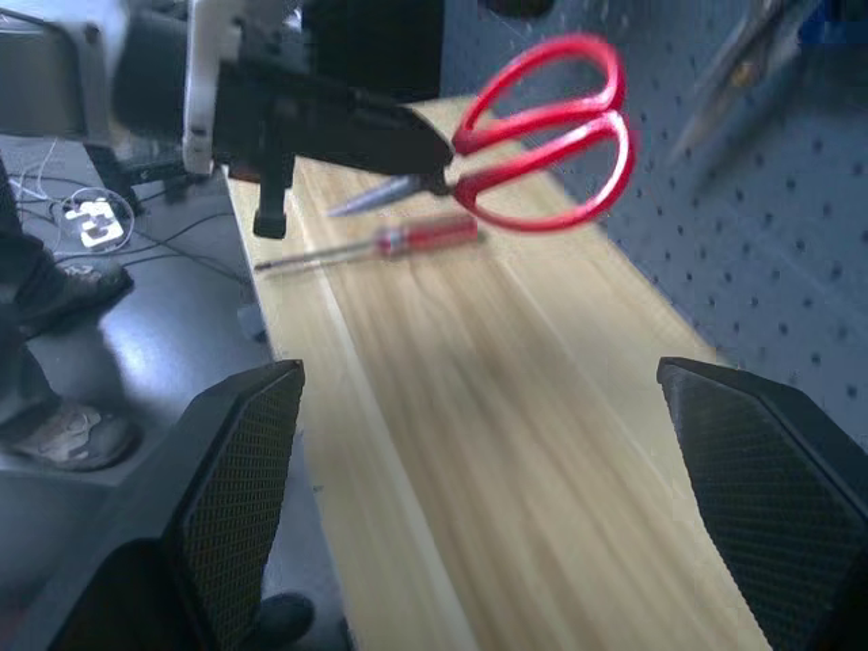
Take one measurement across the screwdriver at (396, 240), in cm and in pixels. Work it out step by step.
Physical size ≈ 18.8 cm
Opposite edges: (256, 264), (477, 227)
Size in the image = √((477 - 256)² + (264 - 227)²) = 224 px
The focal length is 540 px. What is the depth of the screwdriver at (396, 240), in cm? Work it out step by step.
Distance from the camera = focal length · physical size / size in the image = 540 · 18.8 / 224 = 45.3 cm
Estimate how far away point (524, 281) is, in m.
0.435
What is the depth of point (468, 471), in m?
0.330
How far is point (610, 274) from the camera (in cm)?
44.5
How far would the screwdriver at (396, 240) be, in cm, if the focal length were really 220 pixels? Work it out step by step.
Distance from the camera = focal length · physical size / size in the image = 220 · 18.8 / 224 = 18.5 cm
